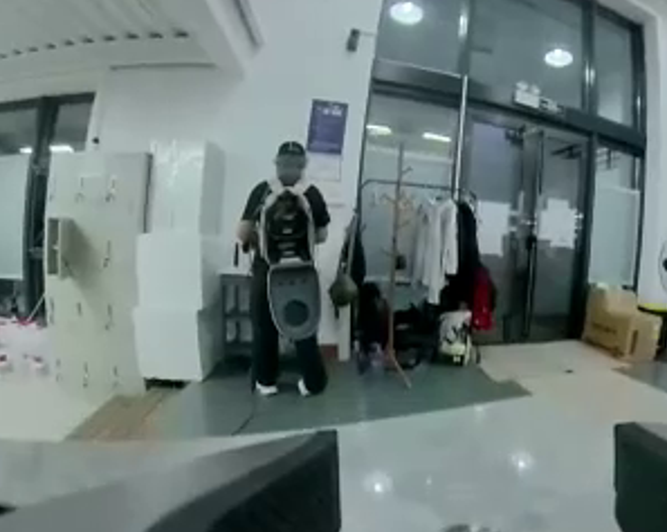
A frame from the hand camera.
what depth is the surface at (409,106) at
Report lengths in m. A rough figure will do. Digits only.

3.1

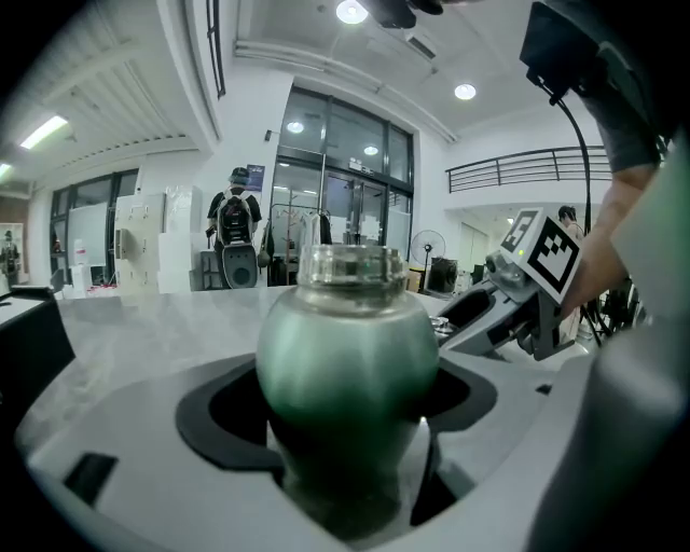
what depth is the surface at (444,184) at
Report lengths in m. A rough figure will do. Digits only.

4.3

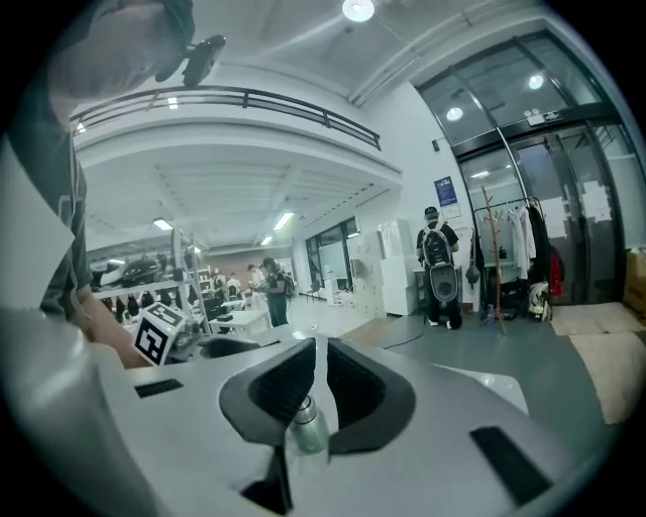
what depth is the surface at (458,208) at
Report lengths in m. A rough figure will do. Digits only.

1.8

